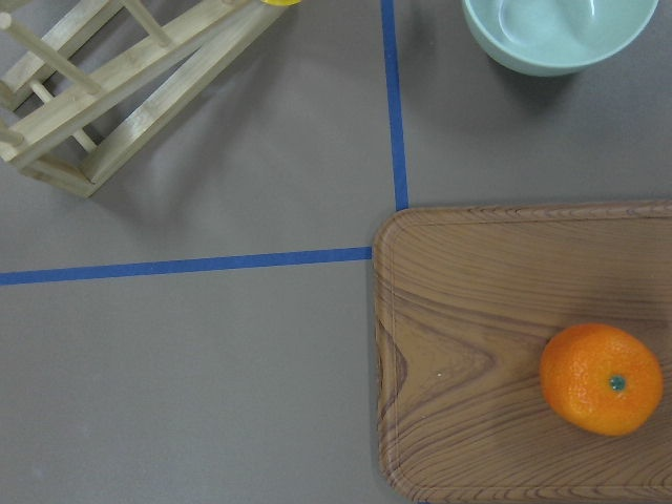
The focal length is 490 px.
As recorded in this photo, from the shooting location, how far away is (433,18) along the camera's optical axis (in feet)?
1.280

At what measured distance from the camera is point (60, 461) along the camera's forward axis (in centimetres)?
37.9

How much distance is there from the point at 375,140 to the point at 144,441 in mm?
295

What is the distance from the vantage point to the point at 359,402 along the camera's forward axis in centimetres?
36.8

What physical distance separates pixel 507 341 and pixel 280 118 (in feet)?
0.805

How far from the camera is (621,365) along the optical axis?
30.6 cm

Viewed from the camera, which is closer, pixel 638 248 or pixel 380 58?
pixel 638 248

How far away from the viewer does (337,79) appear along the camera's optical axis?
39.2cm

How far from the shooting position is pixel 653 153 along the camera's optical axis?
1.210ft

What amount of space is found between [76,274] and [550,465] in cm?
38.8

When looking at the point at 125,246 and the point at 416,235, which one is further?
the point at 125,246

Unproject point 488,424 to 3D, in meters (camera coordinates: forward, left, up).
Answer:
(0.354, -0.110, -0.123)

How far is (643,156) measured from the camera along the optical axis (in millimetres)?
369

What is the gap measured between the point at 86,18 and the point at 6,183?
148 mm

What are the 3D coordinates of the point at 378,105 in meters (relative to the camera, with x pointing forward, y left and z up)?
(0.388, -0.033, 0.119)

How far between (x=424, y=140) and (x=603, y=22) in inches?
6.12

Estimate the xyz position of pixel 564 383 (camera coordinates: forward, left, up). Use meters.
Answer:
(0.314, -0.146, -0.083)

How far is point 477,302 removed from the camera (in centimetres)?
36.0

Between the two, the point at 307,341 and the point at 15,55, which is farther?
the point at 15,55

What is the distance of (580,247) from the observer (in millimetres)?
357

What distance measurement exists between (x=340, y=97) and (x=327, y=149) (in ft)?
0.145
